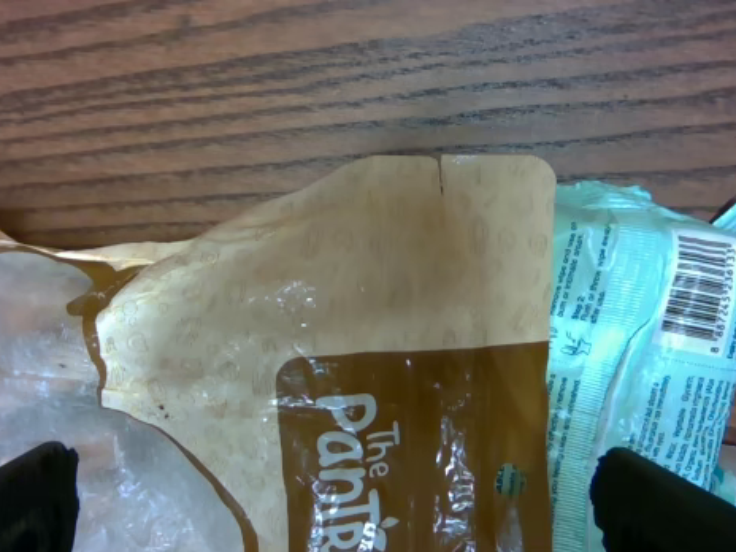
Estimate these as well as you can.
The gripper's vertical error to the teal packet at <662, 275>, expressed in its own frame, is two centimetres up.
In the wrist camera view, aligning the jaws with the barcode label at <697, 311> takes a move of eight centimetres right and two centimetres up.
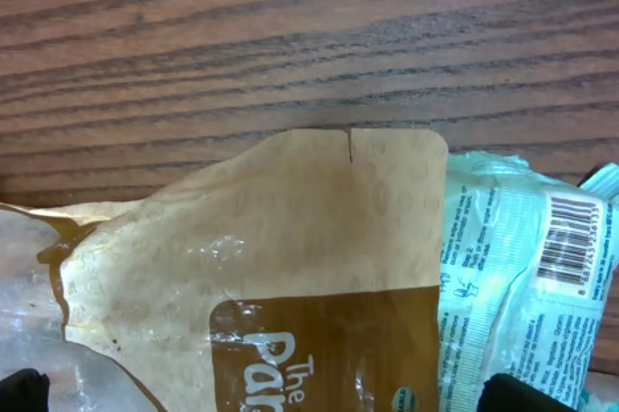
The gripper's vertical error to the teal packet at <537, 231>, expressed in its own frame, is two centimetres up.
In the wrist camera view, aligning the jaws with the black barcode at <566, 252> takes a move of eight centimetres right and two centimetres up.
